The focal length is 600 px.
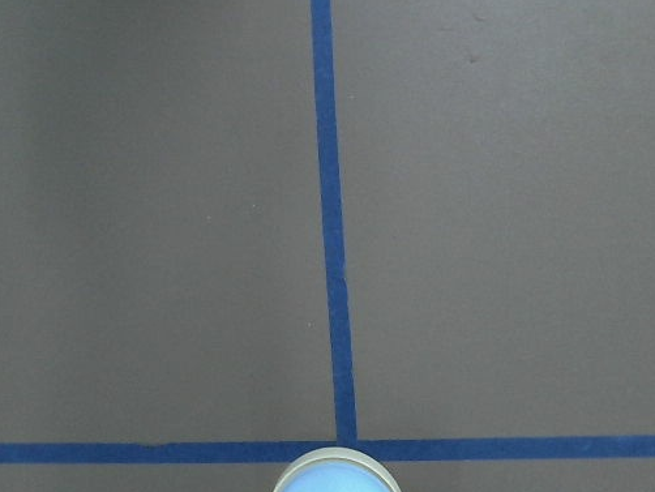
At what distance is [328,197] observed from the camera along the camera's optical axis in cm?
30.1

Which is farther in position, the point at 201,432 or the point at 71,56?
the point at 71,56

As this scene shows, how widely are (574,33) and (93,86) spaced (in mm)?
246

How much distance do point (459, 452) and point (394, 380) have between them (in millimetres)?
45

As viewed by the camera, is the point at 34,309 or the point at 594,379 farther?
the point at 34,309

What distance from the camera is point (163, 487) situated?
0.964ft

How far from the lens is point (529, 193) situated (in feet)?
0.97

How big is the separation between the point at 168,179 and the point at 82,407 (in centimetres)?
12.4

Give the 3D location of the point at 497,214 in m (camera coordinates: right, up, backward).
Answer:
(0.082, 0.015, -0.295)

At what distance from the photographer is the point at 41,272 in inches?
12.09

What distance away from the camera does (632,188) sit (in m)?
0.29

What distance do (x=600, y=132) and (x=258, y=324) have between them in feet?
0.62

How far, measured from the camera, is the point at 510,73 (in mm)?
300

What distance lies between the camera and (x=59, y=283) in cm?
30.6

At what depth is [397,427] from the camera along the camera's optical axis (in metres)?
0.29

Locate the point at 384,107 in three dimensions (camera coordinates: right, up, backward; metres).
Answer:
(0.028, 0.069, -0.303)

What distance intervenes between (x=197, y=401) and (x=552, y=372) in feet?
0.56

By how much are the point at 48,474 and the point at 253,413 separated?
10.9 centimetres

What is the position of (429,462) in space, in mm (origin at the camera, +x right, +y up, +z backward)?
(48, -103, -287)

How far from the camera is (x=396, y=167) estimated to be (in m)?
0.30
